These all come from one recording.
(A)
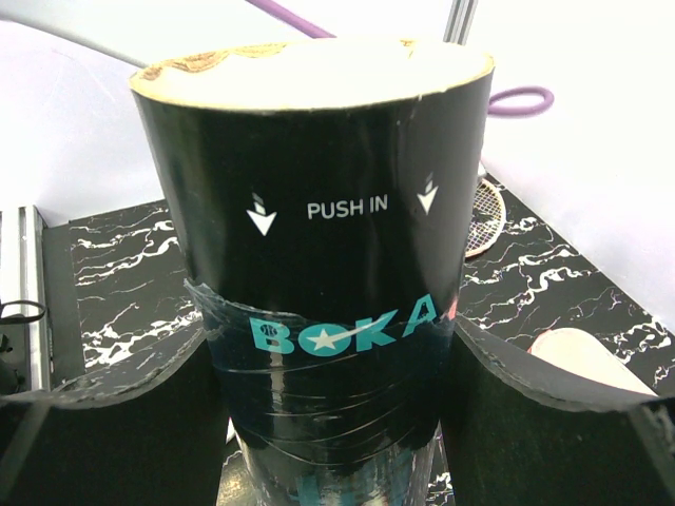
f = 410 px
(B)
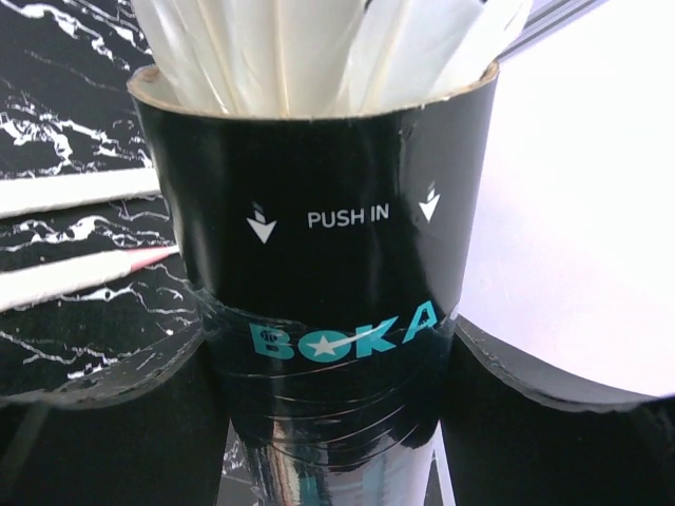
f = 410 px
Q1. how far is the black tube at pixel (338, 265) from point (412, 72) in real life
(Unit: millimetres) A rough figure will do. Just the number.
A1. 33

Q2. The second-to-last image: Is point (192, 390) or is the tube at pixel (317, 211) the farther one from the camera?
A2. point (192, 390)

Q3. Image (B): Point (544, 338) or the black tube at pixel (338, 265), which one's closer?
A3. black tube at pixel (338, 265)

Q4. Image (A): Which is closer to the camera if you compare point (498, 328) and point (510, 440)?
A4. point (510, 440)

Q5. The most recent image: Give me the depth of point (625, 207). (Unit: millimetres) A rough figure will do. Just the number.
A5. 537

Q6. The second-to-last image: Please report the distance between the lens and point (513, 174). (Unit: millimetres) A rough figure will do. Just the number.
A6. 732

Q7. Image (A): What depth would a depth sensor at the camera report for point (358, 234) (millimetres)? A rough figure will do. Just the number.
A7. 63

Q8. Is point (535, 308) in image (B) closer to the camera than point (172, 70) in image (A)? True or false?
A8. false

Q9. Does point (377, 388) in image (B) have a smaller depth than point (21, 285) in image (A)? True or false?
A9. true

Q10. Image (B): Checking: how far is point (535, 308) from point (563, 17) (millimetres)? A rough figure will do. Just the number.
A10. 440

